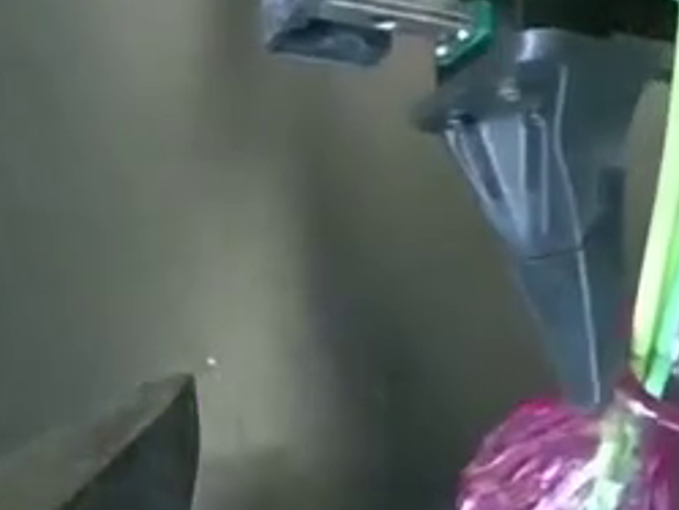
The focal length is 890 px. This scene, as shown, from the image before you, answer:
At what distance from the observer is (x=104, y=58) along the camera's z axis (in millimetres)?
378

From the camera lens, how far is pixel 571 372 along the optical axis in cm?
18.7

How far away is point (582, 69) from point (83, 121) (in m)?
0.231

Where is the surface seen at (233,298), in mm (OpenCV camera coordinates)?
(-37, 16, 315)

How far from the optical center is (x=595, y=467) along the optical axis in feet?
0.636

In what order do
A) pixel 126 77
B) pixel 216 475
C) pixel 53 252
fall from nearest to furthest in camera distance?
pixel 216 475 < pixel 53 252 < pixel 126 77

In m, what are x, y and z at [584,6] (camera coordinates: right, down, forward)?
(0.050, -0.051, 0.179)

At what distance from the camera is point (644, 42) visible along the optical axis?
18.6 cm

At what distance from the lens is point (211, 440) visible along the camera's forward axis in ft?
0.927

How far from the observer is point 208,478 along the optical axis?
274 millimetres

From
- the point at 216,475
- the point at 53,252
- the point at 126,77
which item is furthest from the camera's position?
the point at 126,77

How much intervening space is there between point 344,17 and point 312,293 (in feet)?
0.514

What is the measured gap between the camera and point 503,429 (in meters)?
0.223

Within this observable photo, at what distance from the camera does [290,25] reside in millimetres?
185

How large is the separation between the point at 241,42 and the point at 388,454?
0.202 meters

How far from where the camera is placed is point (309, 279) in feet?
1.068

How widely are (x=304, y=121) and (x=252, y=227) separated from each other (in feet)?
0.202

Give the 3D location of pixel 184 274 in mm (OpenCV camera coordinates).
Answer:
(-55, 7, 319)

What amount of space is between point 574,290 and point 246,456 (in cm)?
13.8

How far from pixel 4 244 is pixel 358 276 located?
12.6cm

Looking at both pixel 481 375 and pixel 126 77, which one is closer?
pixel 481 375

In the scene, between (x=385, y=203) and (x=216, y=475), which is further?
(x=385, y=203)
